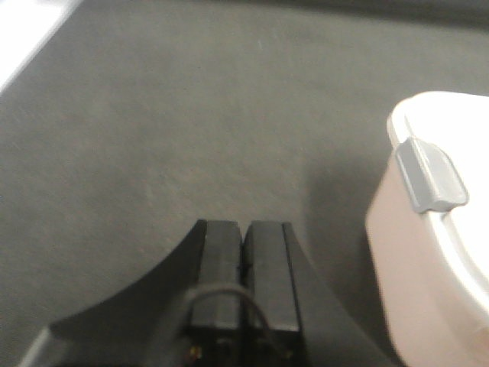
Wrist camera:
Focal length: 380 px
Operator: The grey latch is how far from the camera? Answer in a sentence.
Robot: In camera coordinates, the grey latch has a depth of 259 millimetres.
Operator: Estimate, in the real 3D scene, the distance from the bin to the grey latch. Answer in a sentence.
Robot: In the real scene, the bin and the grey latch are separated by 81 millimetres, point to point.
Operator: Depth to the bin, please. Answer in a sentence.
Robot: Relative to the camera, the bin sits at a depth of 266 millimetres.
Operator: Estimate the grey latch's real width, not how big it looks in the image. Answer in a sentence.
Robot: The grey latch has a width of 36 millimetres.
